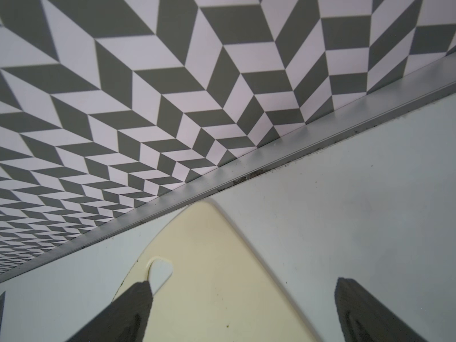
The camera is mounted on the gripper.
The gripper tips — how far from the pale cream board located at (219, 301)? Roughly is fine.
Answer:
Around 0.10 m, I'd say.
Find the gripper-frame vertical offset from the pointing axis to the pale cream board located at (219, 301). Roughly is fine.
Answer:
Move the gripper 0.09 m down.
